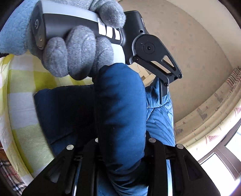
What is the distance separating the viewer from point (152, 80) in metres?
1.180

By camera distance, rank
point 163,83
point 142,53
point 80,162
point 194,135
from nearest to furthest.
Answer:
point 80,162, point 142,53, point 163,83, point 194,135

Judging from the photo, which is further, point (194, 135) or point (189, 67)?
point (189, 67)

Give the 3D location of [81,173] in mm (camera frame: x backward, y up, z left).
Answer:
(-40, -46, 25)

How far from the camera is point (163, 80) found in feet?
0.496

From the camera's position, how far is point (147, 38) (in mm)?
115

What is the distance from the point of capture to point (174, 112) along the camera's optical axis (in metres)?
1.153

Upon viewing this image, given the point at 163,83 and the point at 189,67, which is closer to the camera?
the point at 163,83

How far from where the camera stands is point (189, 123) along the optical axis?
0.830 meters

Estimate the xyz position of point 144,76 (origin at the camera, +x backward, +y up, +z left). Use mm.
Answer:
(-1215, 324, -322)

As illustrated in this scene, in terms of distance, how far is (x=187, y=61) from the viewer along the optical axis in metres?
1.043

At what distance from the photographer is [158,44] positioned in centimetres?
11.7

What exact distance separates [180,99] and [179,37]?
1.026m

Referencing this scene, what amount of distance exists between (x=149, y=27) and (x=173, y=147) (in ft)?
5.827

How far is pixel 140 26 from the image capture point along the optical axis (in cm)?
10.4

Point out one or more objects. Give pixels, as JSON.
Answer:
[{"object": "jacket", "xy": [120, 113]}]

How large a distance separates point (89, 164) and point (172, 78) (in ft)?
0.535

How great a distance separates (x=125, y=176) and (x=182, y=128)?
108.7 cm
